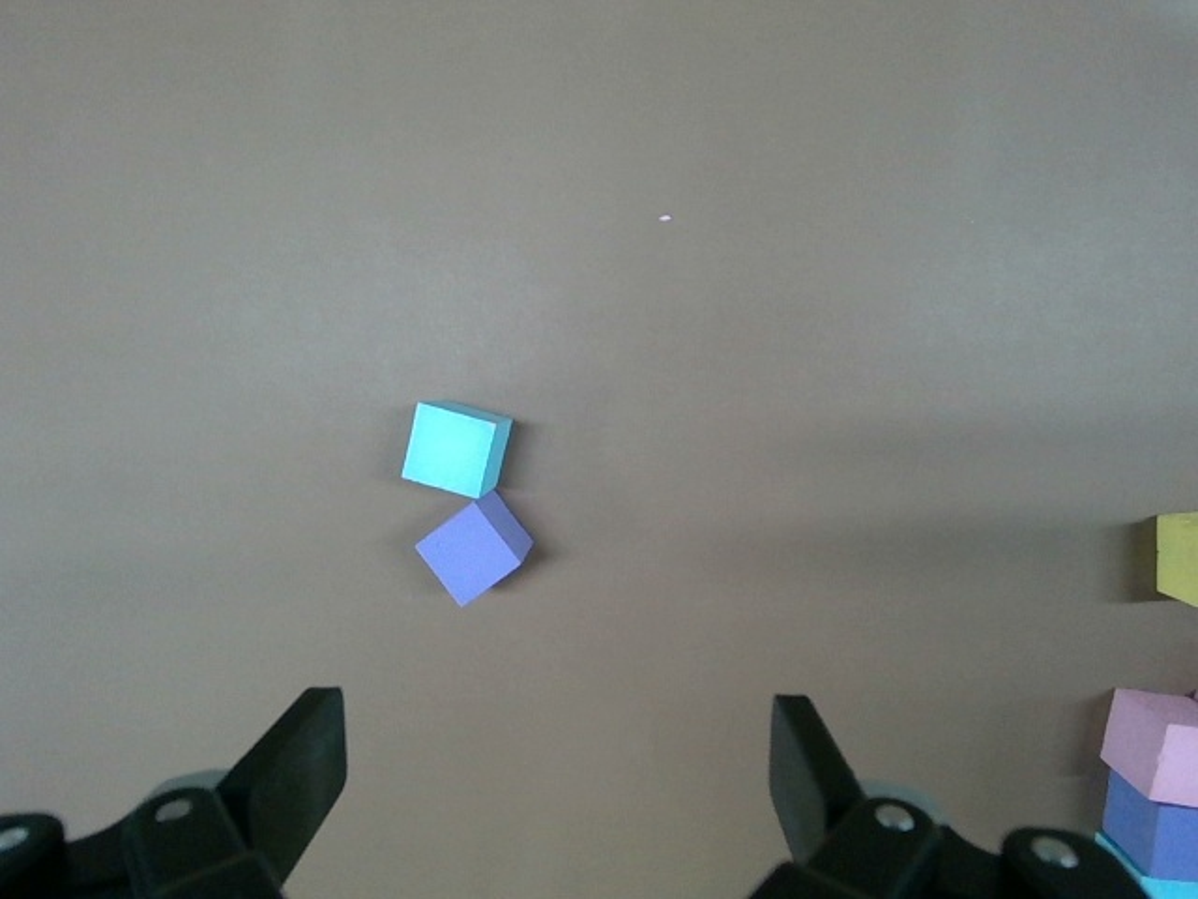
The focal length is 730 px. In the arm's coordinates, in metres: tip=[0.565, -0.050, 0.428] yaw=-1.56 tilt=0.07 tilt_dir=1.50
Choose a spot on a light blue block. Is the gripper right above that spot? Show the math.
Light blue block: pixel (459, 441)
Where the gripper would land: (629, 489)
Gap right in the image ≈ -0.125 m
Gap up in the image ≈ 0.044 m
Image right, in the arm's axes = (cos(yaw), sin(yaw)) = (cos(-1.56), sin(-1.56)) = (0.011, -1.000)
Image up, in the arm's axes = (-sin(yaw), cos(yaw)) = (1.000, 0.011)
Move = gap right × image right + gap up × image up = -0.125 × (0.011, -1.000) + 0.044 × (1.000, 0.011) = (0.043, 0.125) m
New position = tip + move = (0.565, -0.050) + (0.043, 0.125) = (0.608, 0.075) m
Distance to move = √(0.043² + 0.125²) = 0.132 m
Lined up (within 0.02 m)? 0.132 ≥ 0.02, so no
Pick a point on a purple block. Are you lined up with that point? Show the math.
Purple block: pixel (480, 544)
Where the gripper would land: (629, 489)
Gap right in the image ≈ -0.111 m
Gap up in the image ≈ -0.033 m
Image right, in the arm's axes = (cos(yaw), sin(yaw)) = (cos(-1.56), sin(-1.56)) = (0.011, -1.000)
Image up, in the arm's axes = (-sin(yaw), cos(yaw)) = (1.000, 0.011)
Move = gap right × image right + gap up × image up = -0.111 × (0.011, -1.000) + (-0.033) × (1.000, 0.011) = (-0.034, 0.111) m
New position = tip + move = (0.565, -0.050) + (-0.034, 0.111) = (0.531, 0.061) m
Distance to move = √((-0.034)² + 0.111²) = 0.116 m
Lined up (within 0.02 m)? 0.116 ≥ 0.02, so no
